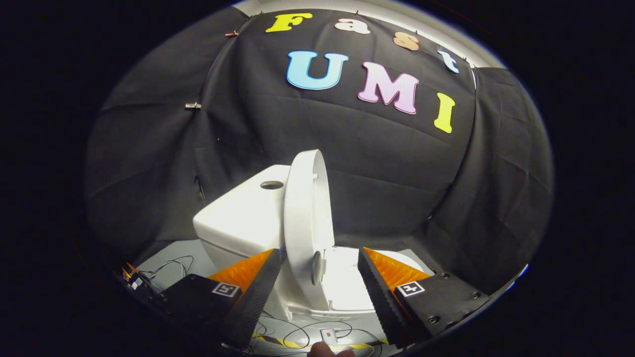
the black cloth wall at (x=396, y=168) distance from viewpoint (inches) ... 34.0
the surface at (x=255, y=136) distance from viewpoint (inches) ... 31.5
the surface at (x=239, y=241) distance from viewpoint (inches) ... 5.9
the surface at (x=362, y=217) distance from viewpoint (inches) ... 39.9
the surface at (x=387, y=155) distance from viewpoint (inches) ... 32.8
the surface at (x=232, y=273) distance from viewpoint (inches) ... 3.5
